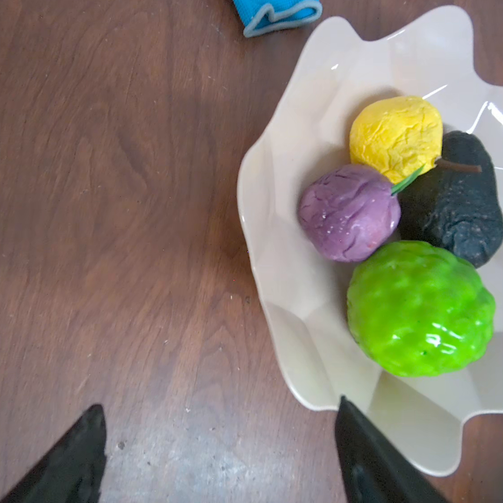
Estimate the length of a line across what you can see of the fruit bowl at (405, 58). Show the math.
True size ≈ 23.1 cm
Edge pixels: (367, 41), (469, 419)
Size in the image = √((469 - 367)² + (419 - 41)²) = 392 px
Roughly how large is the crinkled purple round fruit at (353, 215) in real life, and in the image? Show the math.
True size ≈ 5.3 cm
Edge pixels: (323, 175), (377, 248)
Size in the image = √((377 - 323)² + (248 - 175)²) = 91 px
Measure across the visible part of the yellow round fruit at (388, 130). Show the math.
True size ≈ 5.6 cm
Edge pixels: (361, 111), (435, 164)
Size in the image = √((435 - 361)² + (164 - 111)²) = 91 px
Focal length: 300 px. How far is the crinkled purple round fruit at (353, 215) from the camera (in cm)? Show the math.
Distance from the camera = focal length × true size / size in the image = 300 × 5.3 / 91 = 17.5 cm
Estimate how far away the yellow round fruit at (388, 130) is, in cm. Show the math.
Distance from the camera = focal length × true size / size in the image = 300 × 5.6 / 91 = 18.5 cm
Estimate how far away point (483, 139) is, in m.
0.229
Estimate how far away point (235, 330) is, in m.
0.212
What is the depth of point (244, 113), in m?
0.226
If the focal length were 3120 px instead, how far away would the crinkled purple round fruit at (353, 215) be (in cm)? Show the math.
Distance from the camera = focal length × true size / size in the image = 3120 × 5.3 / 91 = 181.7 cm
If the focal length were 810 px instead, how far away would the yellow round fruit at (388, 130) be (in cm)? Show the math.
Distance from the camera = focal length × true size / size in the image = 810 × 5.6 / 91 = 49.8 cm
